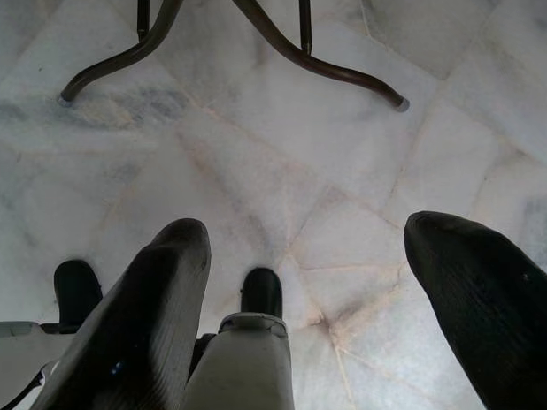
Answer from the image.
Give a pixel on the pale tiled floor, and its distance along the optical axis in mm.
(281, 145), 655mm

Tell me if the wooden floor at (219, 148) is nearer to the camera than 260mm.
This photo doesn't show any wooden floor.

